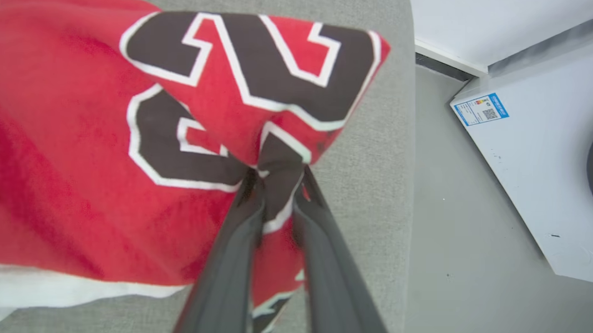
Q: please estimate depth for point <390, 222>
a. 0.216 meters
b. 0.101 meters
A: a
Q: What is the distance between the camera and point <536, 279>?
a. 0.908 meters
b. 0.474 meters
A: a
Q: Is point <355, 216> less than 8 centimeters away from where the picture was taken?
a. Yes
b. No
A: b
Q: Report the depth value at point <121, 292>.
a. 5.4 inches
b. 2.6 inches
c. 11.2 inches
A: a
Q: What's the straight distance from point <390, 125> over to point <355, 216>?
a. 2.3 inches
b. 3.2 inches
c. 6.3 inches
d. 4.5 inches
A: b
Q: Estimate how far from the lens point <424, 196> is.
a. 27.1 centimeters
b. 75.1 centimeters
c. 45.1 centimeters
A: b
